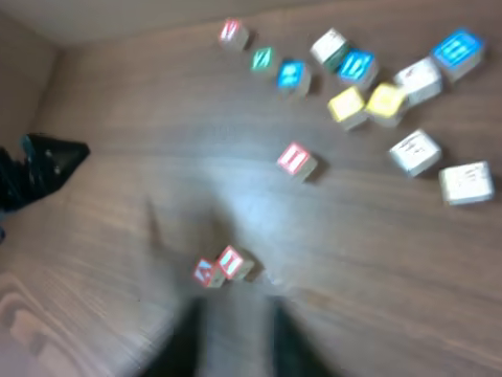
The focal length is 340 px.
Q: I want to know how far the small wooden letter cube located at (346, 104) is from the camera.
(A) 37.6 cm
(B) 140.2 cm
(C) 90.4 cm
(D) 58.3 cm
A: A
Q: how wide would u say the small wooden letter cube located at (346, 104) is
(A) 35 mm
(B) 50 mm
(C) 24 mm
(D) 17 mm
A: A
